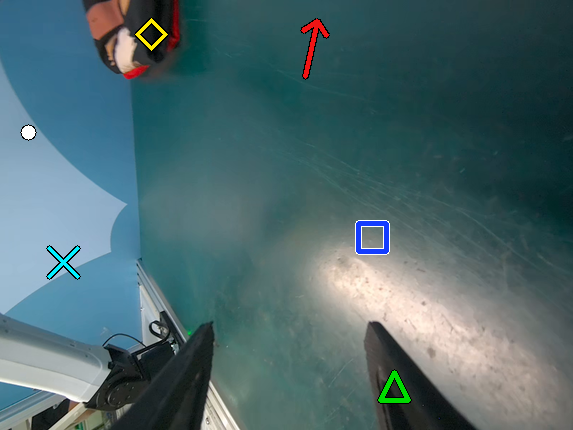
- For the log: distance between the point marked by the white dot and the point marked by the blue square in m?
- Roughly 0.674 meters
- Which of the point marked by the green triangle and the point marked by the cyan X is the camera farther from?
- The point marked by the cyan X
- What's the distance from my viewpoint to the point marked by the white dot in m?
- Roughly 0.472 meters
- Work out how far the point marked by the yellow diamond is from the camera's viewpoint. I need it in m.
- Roughly 0.303 meters
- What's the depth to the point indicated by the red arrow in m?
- Roughly 0.173 meters
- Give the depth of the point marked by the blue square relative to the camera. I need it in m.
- Roughly 0.170 meters
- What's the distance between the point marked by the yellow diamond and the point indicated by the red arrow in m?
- Roughly 0.254 meters
